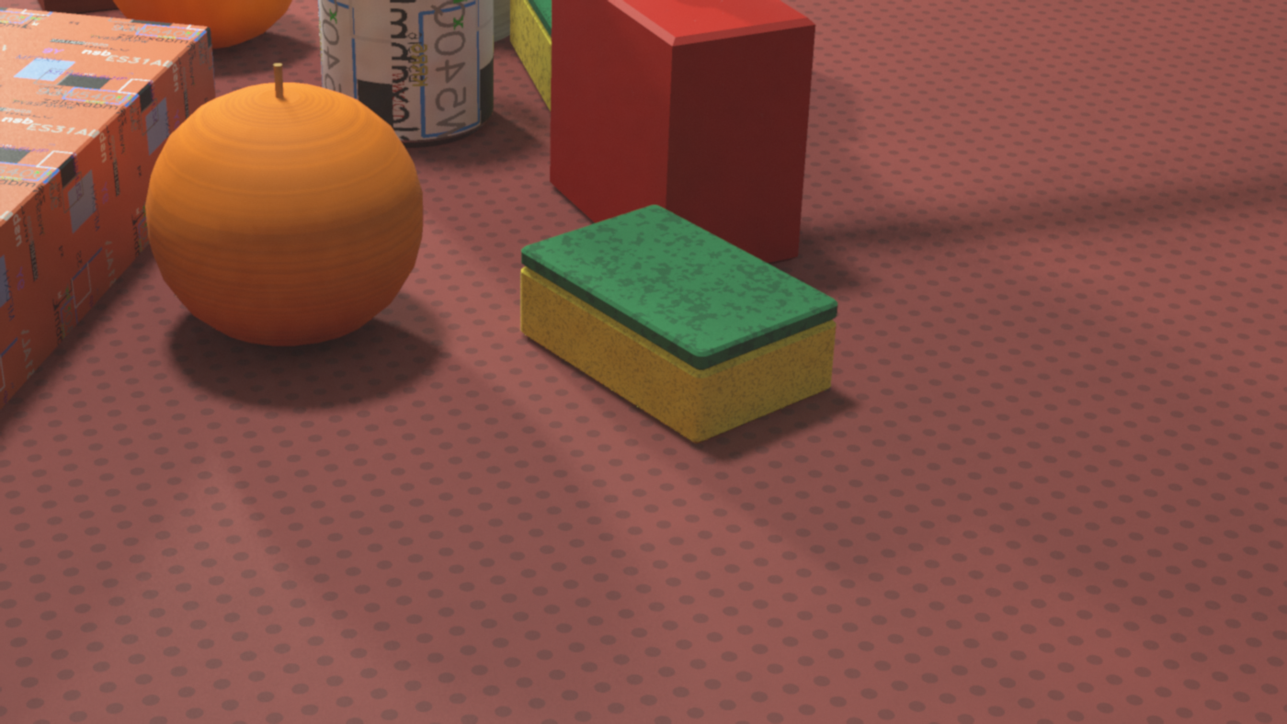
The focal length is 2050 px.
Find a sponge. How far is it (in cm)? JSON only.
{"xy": [677, 321], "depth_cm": 59.5}
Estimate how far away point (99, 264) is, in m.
0.657
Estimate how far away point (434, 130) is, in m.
0.771
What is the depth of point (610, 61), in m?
0.681
